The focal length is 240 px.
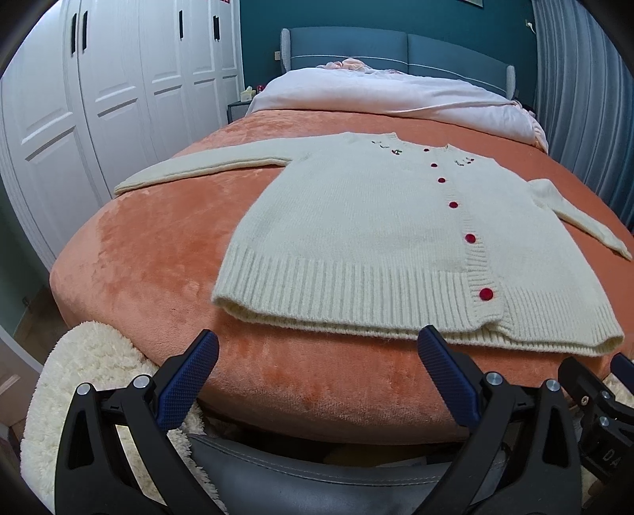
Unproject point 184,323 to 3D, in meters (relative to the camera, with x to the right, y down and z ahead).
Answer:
(-0.111, 0.055, 0.178)

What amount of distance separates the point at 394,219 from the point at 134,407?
0.884 ft

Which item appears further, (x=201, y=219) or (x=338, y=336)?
(x=201, y=219)

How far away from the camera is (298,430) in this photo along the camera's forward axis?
6.08 inches

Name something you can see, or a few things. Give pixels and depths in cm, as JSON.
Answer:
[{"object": "small cream knit cardigan", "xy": [376, 222], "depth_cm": 25.4}, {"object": "pale pink duvet", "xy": [396, 94], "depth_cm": 84.7}, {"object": "orange blanket", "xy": [158, 246], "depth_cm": 24.2}]

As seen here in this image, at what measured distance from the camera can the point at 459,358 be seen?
77 millimetres

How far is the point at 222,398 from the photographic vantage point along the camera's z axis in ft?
0.511

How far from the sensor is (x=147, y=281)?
205 millimetres

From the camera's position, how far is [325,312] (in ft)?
0.572

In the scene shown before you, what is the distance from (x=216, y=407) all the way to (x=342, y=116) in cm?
95.0

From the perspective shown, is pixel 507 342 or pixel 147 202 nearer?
pixel 507 342

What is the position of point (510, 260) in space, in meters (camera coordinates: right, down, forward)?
(0.212, 0.003, 0.205)

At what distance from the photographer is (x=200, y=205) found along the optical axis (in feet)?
1.012

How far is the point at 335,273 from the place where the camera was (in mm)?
202

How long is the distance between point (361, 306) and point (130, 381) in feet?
0.667

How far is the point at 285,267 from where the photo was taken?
0.667ft

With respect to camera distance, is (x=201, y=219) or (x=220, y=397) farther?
(x=201, y=219)

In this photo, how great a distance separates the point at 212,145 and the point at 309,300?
55.9cm
